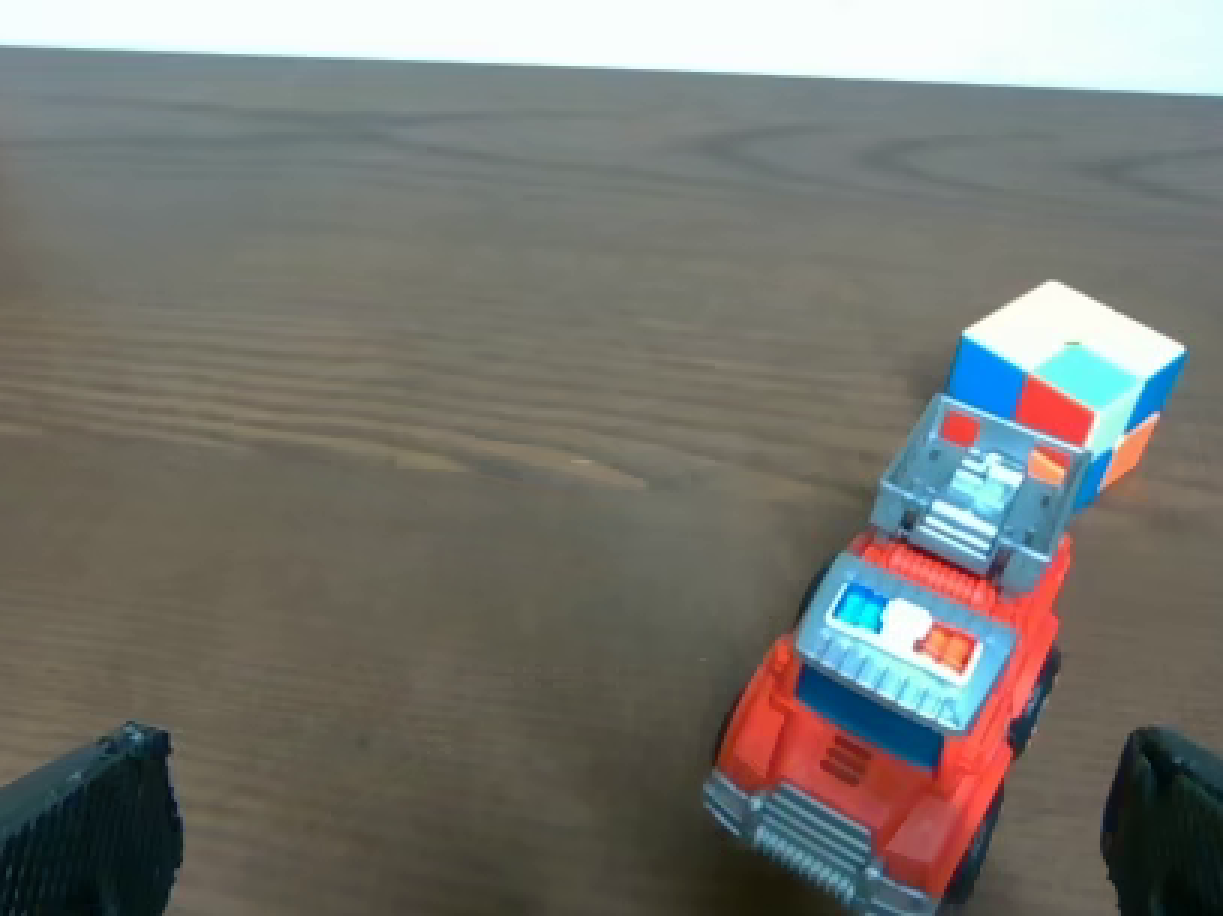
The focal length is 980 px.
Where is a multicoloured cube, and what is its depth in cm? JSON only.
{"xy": [1062, 364], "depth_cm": 29.4}
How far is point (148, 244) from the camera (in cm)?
44.8
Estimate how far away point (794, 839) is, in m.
0.210
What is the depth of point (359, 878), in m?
0.233
